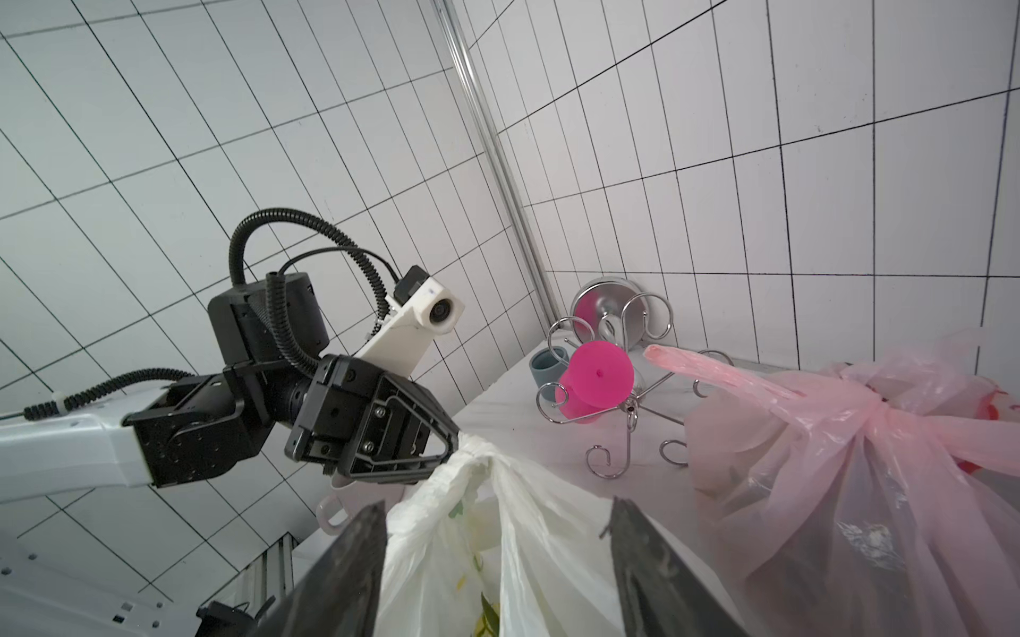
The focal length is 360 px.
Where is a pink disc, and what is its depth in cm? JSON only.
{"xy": [600, 370], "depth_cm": 42.7}
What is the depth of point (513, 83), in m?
0.700
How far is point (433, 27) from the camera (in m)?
0.718
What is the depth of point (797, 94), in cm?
39.2
